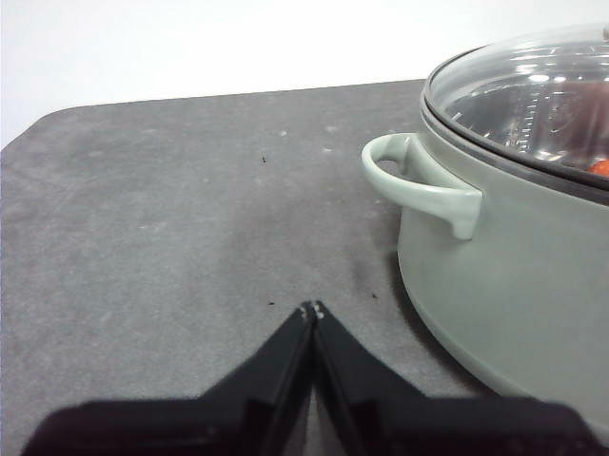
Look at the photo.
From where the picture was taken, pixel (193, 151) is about 535 mm away.
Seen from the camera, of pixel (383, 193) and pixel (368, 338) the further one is pixel (368, 338).
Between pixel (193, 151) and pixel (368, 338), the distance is 358 mm.
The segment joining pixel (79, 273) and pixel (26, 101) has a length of 507 mm.
